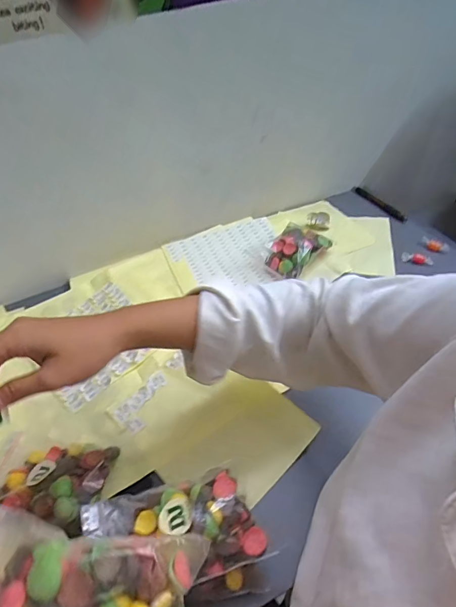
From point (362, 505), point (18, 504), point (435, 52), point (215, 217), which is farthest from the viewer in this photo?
point (215, 217)

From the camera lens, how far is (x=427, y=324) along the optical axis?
275mm

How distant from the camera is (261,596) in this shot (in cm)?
33.2

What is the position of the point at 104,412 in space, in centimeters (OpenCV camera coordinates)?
(-14.5, 12.9, 46.8)

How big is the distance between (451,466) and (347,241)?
1.554ft

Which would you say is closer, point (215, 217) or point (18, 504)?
point (18, 504)

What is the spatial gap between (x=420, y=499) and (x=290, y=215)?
1.869 ft

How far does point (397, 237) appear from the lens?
0.65 m

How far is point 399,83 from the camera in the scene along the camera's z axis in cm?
57.9

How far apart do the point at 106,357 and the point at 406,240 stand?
1.754 feet

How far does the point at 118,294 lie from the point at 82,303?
0.06m

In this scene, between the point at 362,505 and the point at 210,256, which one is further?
the point at 210,256

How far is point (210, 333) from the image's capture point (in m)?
0.33

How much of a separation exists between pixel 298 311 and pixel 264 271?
10.47 inches

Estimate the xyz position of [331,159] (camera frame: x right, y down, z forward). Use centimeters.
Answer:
(21.6, -29.9, 82.4)

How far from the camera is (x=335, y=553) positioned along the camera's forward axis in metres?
0.28

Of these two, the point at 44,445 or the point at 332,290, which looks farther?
the point at 44,445

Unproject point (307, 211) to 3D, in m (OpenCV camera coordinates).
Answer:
(0.145, -0.167, 0.722)

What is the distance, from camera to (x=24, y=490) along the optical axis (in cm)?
38.6

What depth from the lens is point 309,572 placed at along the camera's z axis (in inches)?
12.86

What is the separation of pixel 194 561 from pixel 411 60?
60.1cm

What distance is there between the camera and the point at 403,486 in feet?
0.82

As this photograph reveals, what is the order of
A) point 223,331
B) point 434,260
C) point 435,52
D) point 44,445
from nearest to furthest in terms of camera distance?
point 223,331 < point 44,445 < point 435,52 < point 434,260
